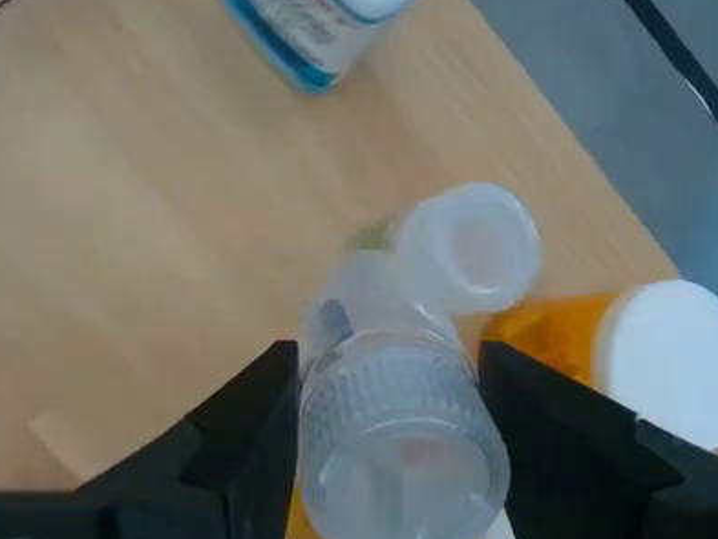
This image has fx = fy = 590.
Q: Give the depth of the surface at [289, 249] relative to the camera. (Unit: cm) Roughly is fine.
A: 19 cm
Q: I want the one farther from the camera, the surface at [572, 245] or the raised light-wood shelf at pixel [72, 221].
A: the surface at [572, 245]
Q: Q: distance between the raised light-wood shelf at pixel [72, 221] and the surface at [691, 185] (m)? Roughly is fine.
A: 1.57 m
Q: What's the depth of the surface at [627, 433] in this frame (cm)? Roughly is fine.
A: 7 cm
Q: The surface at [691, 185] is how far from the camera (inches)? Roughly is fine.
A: 57 in
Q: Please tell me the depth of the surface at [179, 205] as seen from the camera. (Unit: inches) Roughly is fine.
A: 7 in
